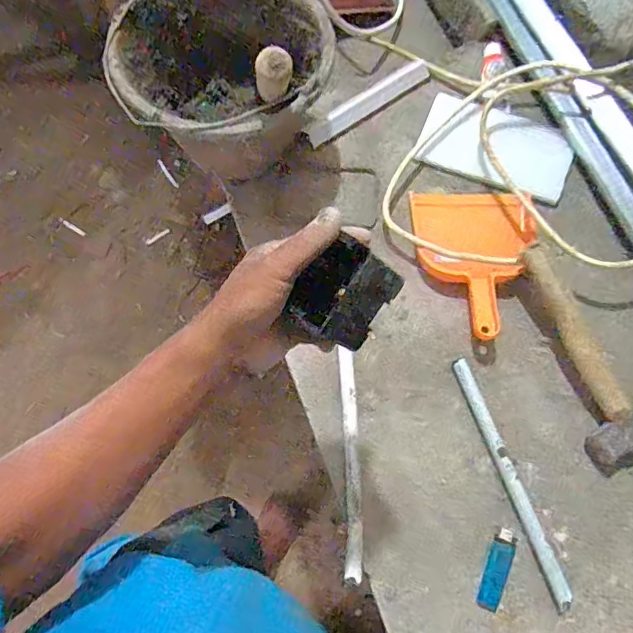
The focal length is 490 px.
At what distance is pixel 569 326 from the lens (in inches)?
22.22

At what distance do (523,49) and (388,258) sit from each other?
37.0cm

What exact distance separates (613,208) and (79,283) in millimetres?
1311

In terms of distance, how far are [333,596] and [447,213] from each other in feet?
1.588

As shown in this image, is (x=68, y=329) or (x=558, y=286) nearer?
(x=558, y=286)

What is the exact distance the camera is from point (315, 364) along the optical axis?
2.011 ft

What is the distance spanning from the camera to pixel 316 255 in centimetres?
34.7

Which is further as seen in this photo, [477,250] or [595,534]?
[477,250]

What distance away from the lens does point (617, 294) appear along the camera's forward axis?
2.020ft

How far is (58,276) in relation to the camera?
55.48 inches

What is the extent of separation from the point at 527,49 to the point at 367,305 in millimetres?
570

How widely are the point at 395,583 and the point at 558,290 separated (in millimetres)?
377

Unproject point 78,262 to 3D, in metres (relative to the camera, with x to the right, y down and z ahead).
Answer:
(-0.690, -0.157, 1.418)

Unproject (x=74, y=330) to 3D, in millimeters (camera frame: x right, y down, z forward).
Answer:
(-674, 39, 1360)

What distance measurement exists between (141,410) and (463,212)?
500 mm

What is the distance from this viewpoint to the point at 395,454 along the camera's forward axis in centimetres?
57.2

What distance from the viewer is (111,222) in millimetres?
1451

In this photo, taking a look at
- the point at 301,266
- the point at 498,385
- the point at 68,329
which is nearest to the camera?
the point at 301,266

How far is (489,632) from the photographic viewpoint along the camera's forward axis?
51.9 centimetres

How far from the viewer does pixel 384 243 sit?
65.3 cm

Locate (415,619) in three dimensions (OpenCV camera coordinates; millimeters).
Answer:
(106, 324, 523)

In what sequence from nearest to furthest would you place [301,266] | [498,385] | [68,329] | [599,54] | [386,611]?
[301,266] → [386,611] → [498,385] → [599,54] → [68,329]

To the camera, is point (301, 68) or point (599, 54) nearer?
point (301, 68)
